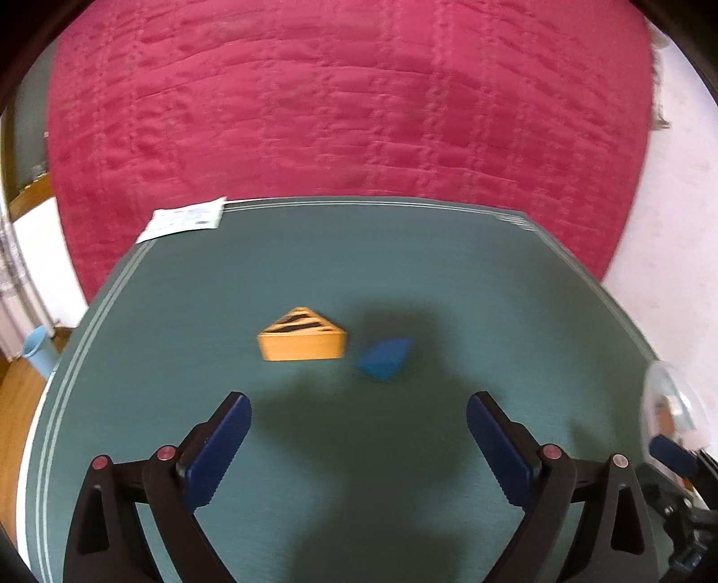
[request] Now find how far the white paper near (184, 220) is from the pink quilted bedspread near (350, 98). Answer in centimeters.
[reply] 35.3 centimeters
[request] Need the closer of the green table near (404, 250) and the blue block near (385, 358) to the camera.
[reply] the blue block
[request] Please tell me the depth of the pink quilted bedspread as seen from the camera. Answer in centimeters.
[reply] 37.5 centimeters
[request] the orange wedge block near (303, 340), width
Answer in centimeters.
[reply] 4.1 centimeters
